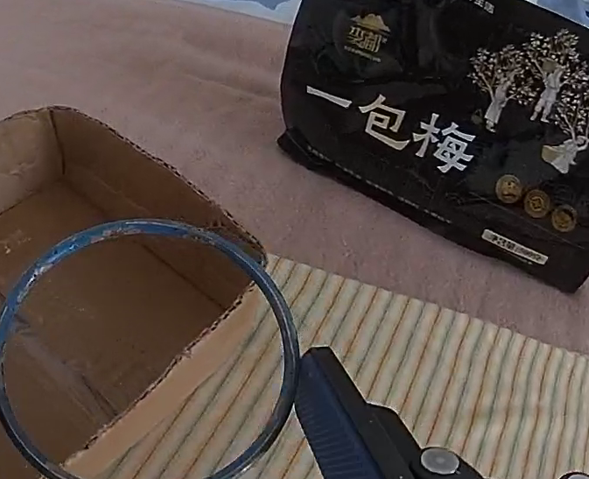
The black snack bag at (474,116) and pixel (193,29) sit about 0.284 m from each other.
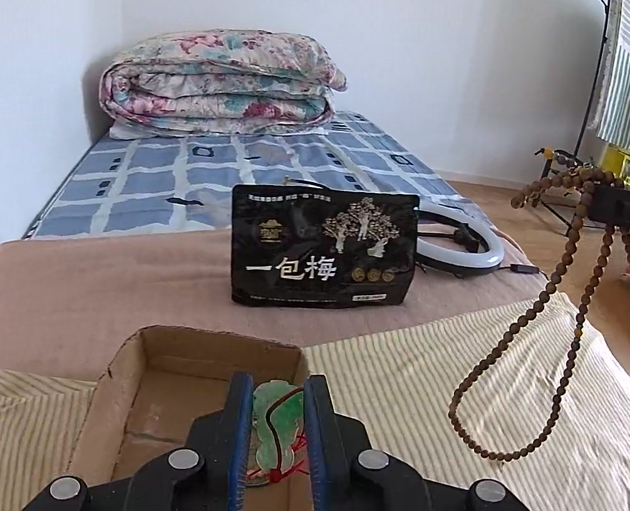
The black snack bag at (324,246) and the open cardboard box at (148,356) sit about 0.243 m from each other.
